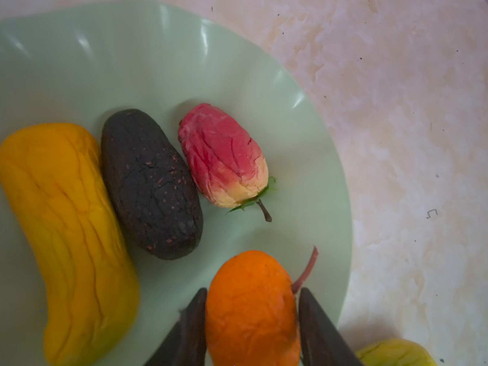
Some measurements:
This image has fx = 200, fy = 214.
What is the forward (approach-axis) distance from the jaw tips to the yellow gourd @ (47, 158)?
Approx. 0.04 m.
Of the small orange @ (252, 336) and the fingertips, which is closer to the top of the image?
The fingertips.
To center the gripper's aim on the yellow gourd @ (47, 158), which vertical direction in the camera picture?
Up.
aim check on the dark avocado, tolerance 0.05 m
Nope.
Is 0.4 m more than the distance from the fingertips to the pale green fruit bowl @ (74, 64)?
Yep.
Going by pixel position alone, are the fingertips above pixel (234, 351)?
Yep.
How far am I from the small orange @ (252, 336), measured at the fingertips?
Approx. 0.02 m.
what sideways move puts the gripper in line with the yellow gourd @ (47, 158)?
0.10 m to the left.
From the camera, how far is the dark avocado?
Approx. 0.11 m.
